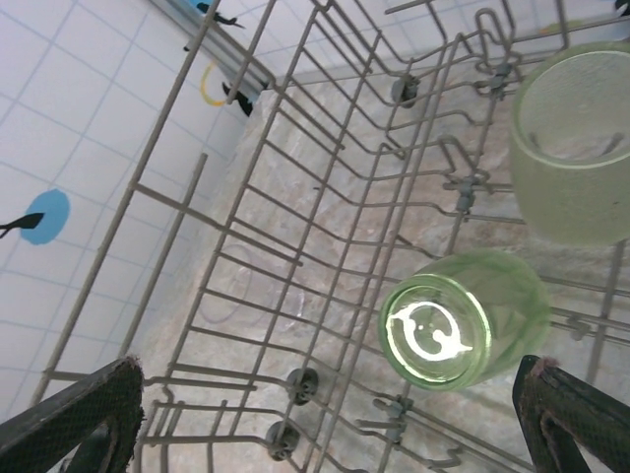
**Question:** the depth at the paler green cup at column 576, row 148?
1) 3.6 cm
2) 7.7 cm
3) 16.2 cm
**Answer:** 3

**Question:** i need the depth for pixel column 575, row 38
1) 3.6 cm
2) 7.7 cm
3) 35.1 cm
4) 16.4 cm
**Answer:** 3

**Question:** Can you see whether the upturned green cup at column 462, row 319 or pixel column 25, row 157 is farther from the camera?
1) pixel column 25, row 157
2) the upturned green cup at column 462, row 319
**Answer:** 1

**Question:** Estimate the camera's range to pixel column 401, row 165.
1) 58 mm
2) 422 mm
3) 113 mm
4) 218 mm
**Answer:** 2

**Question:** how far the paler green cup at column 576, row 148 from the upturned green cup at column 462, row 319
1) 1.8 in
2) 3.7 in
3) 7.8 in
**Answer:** 2

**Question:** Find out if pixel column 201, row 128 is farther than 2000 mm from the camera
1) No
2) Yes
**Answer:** 1

